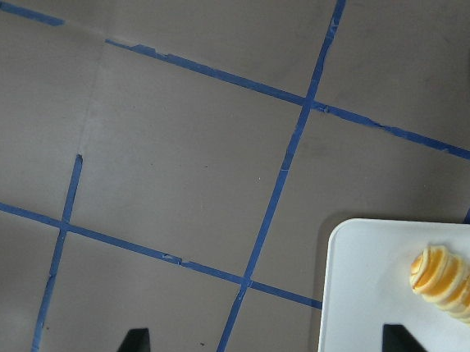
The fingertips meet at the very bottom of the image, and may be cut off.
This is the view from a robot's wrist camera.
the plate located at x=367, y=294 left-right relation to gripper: Right
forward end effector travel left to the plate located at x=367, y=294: 0.318 m
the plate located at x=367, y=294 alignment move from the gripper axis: Right by 0.154 m / down by 0.099 m
